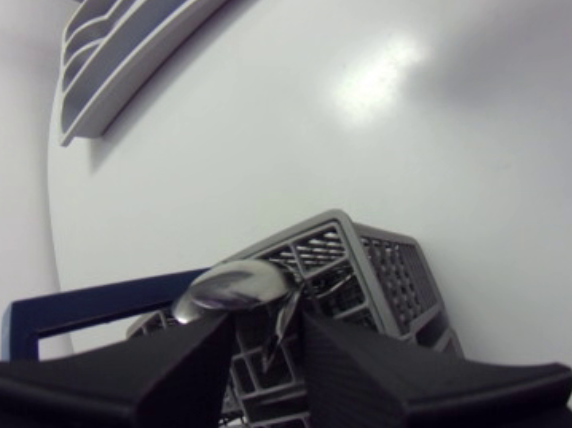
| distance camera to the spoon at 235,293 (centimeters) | 10.9 |
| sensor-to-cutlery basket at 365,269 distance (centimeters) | 11.4 |
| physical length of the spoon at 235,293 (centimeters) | 3.6 |
